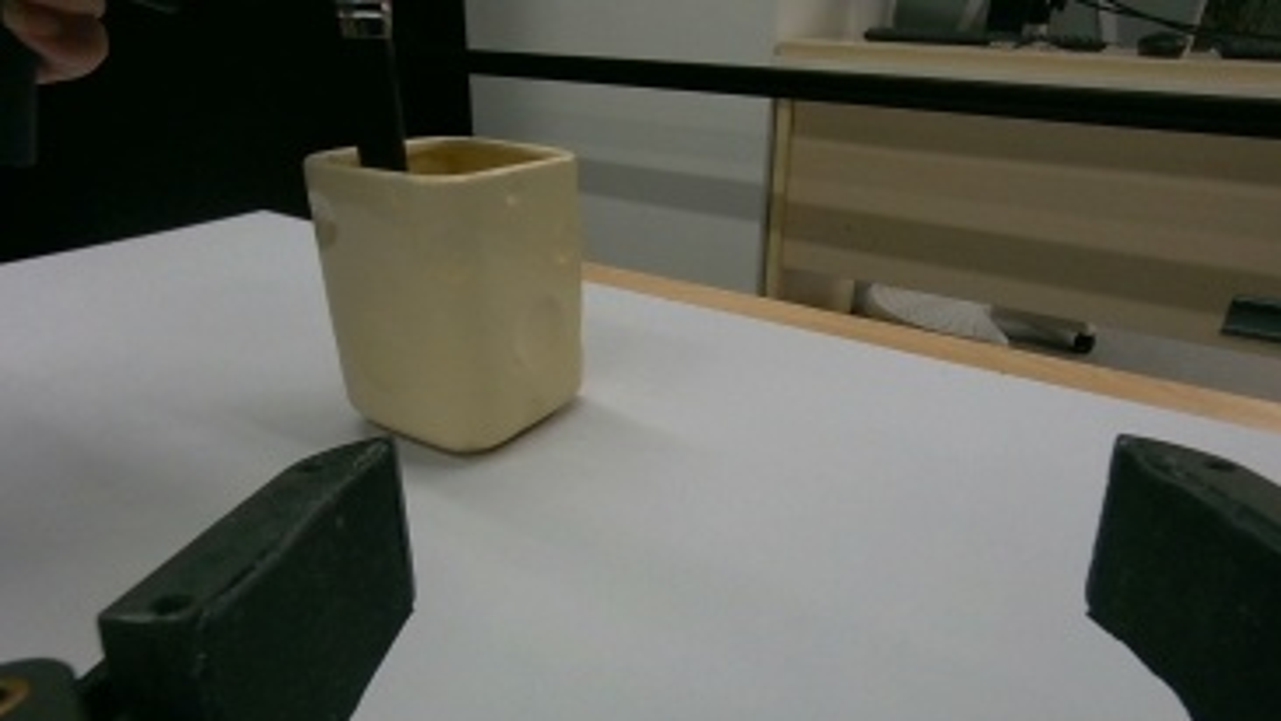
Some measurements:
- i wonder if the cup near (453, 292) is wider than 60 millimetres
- yes
